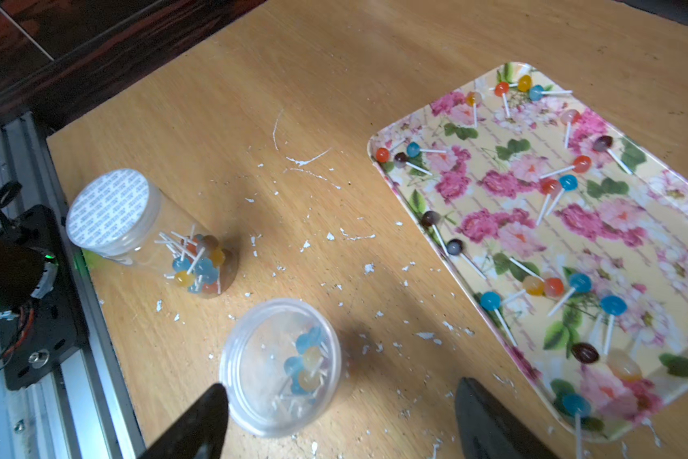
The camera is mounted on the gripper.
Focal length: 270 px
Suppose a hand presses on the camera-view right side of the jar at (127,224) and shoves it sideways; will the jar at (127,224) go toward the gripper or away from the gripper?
away from the gripper
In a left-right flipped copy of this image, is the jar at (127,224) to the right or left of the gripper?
right
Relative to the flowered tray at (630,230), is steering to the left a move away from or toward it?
away from
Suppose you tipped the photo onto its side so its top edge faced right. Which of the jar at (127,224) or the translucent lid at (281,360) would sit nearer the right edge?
the jar
